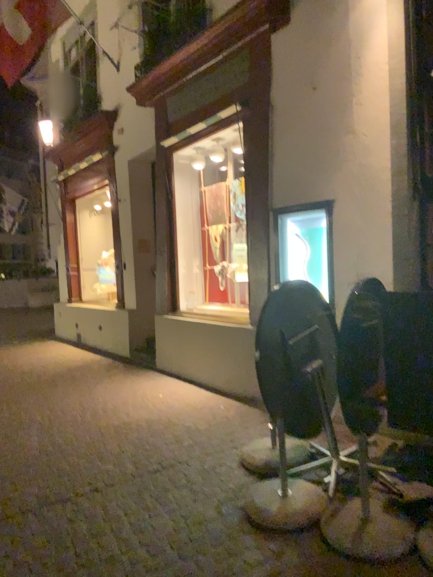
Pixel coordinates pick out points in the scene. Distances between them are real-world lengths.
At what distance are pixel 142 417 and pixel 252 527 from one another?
2003 millimetres

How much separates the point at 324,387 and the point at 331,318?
546 millimetres

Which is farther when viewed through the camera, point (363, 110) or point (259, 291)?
point (259, 291)

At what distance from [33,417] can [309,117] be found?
367 cm

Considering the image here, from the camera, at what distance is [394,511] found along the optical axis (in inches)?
99.4

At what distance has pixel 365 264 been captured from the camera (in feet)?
11.9

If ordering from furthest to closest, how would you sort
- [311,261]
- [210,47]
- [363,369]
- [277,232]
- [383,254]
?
1. [210,47]
2. [277,232]
3. [311,261]
4. [383,254]
5. [363,369]

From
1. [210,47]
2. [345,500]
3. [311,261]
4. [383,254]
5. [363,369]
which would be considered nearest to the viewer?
[345,500]

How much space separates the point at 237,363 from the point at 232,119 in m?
2.44

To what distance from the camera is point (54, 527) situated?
268 centimetres

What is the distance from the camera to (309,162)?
3.98 metres

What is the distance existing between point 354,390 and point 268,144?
2443mm

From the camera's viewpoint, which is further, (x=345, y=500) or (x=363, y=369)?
(x=363, y=369)

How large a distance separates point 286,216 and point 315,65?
1.24 m

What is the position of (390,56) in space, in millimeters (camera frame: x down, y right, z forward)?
(-1603, 1239, 3408)

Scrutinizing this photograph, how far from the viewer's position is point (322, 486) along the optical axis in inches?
113

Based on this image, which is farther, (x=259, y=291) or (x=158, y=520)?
(x=259, y=291)

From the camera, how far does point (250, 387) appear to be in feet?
15.2

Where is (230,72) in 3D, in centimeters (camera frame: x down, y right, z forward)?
(-208, 14, 475)

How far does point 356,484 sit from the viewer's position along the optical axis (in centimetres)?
249

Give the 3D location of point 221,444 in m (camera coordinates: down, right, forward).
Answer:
(1.23, 0.04, 3.66)

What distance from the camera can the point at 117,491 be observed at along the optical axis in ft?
9.96

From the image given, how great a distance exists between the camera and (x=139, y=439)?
3854 mm
